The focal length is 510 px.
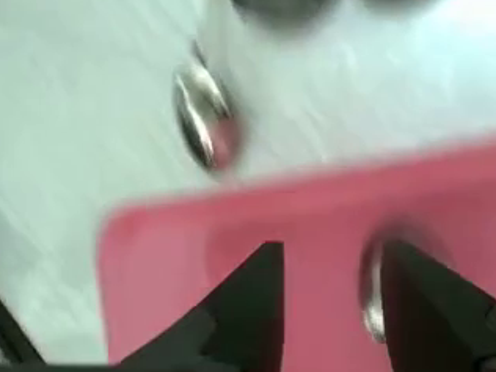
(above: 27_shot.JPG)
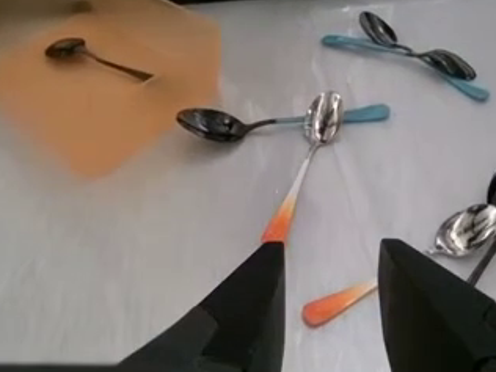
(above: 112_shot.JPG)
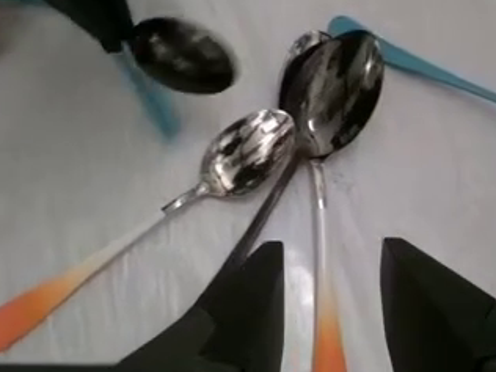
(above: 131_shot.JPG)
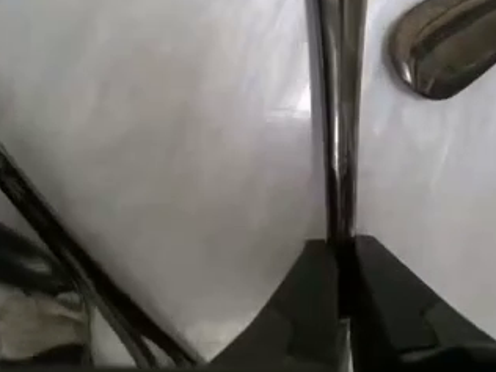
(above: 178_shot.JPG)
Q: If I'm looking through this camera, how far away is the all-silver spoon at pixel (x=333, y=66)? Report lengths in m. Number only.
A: 0.083
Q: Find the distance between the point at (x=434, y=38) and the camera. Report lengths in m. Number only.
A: 0.082
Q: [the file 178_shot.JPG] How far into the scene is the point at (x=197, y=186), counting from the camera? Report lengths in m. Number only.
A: 0.084
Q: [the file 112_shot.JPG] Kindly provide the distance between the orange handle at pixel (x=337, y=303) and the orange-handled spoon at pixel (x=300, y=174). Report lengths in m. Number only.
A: 0.125
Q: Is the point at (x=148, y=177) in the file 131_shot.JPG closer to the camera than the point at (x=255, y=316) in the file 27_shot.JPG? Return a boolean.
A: false
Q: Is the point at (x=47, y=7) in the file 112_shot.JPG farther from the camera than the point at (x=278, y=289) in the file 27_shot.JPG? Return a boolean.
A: true
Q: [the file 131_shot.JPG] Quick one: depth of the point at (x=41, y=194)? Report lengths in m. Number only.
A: 0.255
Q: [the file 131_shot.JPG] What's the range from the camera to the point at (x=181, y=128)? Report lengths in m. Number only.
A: 0.271
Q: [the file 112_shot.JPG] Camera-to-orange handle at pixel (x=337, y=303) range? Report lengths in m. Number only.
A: 0.360
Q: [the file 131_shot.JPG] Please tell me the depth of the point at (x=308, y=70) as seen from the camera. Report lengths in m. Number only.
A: 0.254
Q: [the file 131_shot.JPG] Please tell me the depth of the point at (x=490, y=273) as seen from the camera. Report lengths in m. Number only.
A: 0.247
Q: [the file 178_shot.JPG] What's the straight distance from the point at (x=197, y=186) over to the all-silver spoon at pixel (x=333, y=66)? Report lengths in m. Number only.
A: 0.030
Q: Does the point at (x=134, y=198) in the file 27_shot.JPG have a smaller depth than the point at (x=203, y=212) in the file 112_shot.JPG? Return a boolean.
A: true
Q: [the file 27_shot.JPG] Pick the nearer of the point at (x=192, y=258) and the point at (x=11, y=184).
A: point at (x=192, y=258)
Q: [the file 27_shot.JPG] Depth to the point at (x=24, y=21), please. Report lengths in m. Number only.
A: 0.349
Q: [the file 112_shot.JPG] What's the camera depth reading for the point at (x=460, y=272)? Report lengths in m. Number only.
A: 0.372
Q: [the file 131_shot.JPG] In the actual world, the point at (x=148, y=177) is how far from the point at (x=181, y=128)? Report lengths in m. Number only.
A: 0.033
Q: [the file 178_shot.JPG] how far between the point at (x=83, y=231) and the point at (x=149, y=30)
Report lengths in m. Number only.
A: 0.034
